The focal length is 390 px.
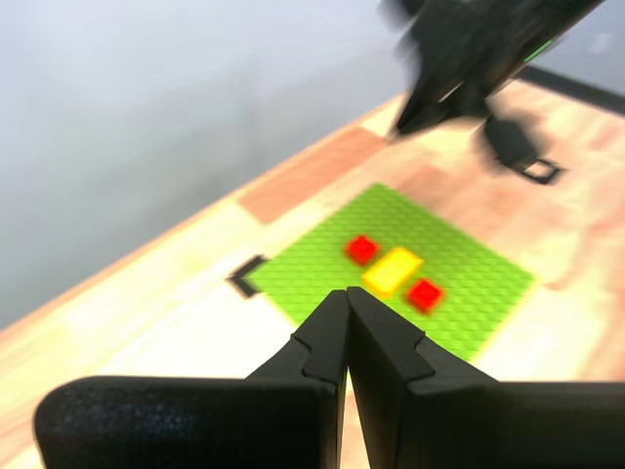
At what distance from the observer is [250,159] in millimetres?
1313

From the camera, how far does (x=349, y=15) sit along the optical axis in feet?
4.126

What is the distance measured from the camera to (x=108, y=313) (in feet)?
1.489

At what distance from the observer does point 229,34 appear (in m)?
1.010

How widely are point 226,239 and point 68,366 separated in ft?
0.753

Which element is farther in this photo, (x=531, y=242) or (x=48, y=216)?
(x=48, y=216)

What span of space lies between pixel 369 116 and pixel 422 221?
27.5cm

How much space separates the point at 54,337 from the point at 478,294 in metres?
0.493

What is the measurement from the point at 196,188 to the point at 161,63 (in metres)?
0.393

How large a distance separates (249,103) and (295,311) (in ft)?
2.948

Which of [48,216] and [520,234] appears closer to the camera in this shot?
[520,234]

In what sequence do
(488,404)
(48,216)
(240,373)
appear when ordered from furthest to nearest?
(48,216), (240,373), (488,404)

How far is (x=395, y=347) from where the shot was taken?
69mm

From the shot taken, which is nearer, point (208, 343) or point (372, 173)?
point (208, 343)

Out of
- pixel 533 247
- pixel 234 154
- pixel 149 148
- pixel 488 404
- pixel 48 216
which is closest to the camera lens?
pixel 488 404

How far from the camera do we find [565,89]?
100.00 inches

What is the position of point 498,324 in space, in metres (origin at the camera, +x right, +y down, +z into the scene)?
(0.211, 0.102, 0.426)

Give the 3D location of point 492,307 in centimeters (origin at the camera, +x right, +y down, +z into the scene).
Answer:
(21.0, 8.5, 44.0)

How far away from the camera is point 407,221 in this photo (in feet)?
1.757

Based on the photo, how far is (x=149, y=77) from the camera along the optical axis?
0.927 meters

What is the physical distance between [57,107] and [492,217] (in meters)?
0.887

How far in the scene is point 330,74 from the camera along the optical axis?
1356mm

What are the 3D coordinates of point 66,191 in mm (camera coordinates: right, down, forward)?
(-594, -104, 932)
